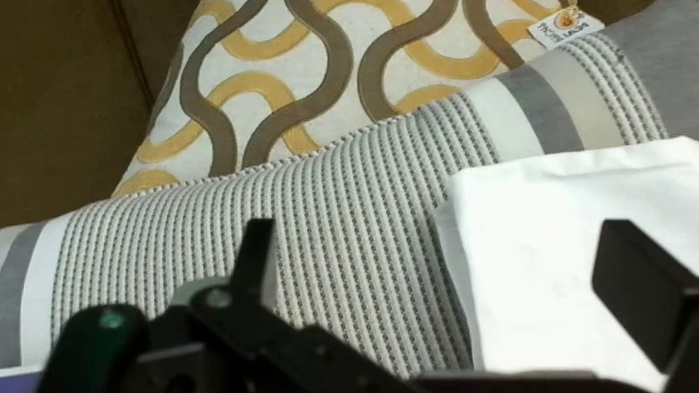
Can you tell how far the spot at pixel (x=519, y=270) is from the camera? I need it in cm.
30.7 cm

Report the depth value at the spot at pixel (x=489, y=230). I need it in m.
0.306 m

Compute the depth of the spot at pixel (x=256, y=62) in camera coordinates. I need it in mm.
516 mm

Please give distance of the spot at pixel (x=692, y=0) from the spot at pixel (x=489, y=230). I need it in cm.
24.1 cm

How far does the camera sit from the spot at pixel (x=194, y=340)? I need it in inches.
4.4 in

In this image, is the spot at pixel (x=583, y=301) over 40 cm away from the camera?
no

